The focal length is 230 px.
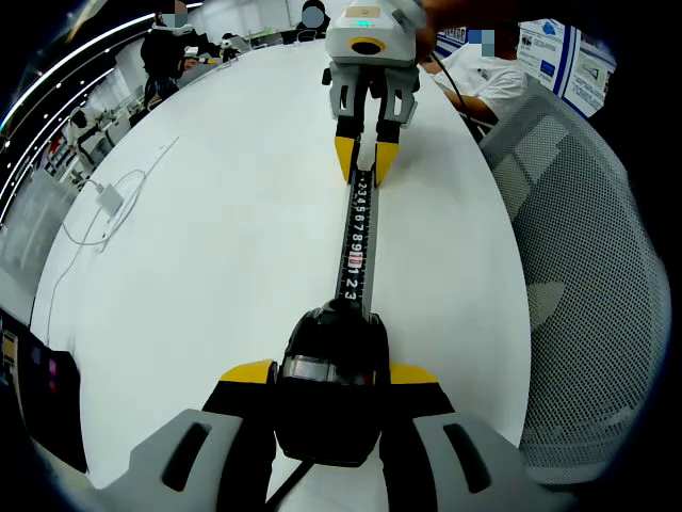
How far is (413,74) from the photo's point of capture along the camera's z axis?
0.493 ft

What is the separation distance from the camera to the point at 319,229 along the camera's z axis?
208 millimetres

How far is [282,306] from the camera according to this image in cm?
17.6

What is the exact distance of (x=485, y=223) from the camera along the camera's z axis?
0.656 ft

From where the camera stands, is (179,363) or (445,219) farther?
(445,219)

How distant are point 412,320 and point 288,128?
0.317 metres

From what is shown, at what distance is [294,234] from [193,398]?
0.180m

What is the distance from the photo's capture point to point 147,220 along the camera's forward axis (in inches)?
9.55

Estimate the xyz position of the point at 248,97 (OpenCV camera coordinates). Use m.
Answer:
(-0.210, -0.392, 0.411)

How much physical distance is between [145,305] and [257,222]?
0.163m

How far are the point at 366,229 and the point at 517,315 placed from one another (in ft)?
0.552

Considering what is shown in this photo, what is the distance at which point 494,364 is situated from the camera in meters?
0.140

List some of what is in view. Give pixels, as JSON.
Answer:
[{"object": "tape measure case", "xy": [333, 373]}]

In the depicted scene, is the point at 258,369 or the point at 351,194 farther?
the point at 351,194

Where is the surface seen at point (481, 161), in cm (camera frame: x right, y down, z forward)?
(20.3, -13.8, 24.6)

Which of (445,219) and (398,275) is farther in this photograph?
(445,219)

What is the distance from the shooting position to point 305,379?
8.0 centimetres

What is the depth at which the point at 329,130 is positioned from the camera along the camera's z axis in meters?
0.289
